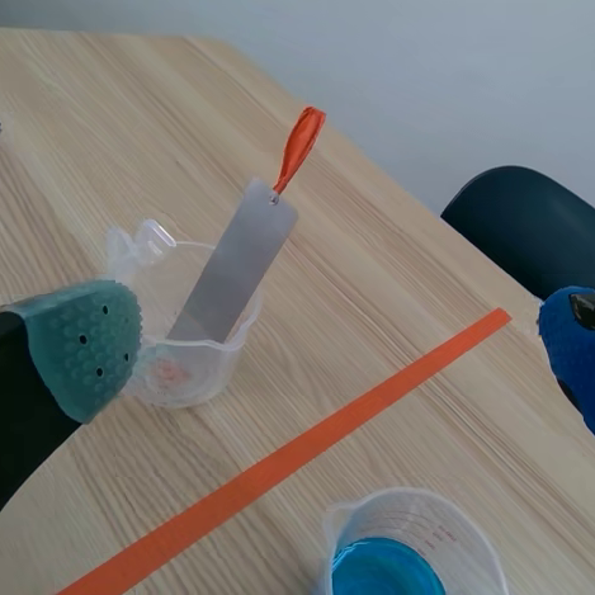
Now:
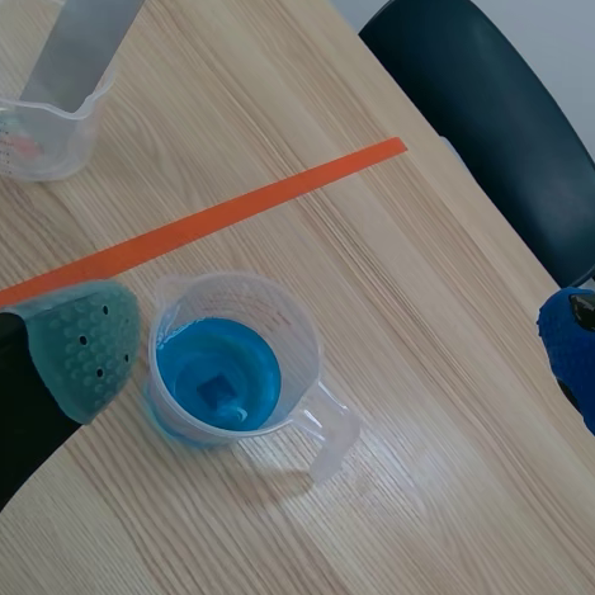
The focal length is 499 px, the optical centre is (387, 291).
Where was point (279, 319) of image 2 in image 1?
[442, 533]
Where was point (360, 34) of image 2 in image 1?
[444, 217]
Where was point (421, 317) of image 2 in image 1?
[572, 501]
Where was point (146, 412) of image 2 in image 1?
out of view
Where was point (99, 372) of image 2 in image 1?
on the gripper
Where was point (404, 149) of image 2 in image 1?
[508, 318]
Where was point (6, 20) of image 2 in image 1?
[168, 270]
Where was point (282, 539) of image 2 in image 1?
out of view
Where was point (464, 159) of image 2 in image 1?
hidden
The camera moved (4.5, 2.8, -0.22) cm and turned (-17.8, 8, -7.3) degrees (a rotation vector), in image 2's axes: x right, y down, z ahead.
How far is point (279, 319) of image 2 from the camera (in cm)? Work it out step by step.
In image 1: (442, 533)
Lens distortion: small
Corrected for the turn = (442, 533) rotated by (17.8, -8, 7.3) degrees = (351, 362)
Parallax in x = 351 - 279 = 72 px
Pixels from centre = 351 - 387 = -36 px
Depth = (focal length * move right - pixels from centre * move ahead) / parallax = (499 * 4.5 - (-36) * (-0.22)) / 72 = (2245.5 - 7.92) / 72 = 2237.58 / 72 = 31.1 cm
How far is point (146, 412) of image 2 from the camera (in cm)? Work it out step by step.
In image 1: out of view, so can't triangulate
Estimated depth ≈ 30.9 cm
